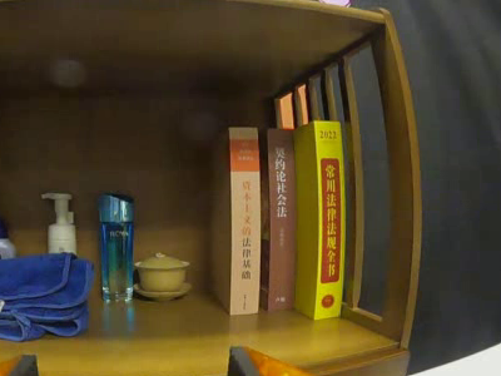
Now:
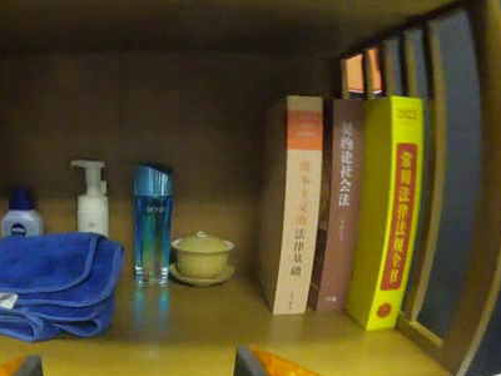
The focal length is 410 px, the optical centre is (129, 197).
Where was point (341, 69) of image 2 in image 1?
[275, 106]
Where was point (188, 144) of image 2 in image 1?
[145, 177]
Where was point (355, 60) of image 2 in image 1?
[286, 98]
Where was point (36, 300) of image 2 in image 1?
[22, 304]
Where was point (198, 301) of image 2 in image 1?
[162, 311]
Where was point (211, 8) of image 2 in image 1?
[164, 56]
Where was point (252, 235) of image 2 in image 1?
[205, 255]
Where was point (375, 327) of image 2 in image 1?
[322, 317]
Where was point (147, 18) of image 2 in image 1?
[110, 66]
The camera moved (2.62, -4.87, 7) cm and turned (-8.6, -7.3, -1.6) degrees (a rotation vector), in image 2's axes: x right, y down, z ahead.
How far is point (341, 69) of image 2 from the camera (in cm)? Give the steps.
Same point in image 1: (275, 106)
Lens distortion: too large to triangulate
Depth by eye ≈ 53.2 cm
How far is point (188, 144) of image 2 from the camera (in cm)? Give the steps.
Same point in image 1: (145, 177)
Lens distortion: too large to triangulate
Depth by eye ≈ 59.2 cm
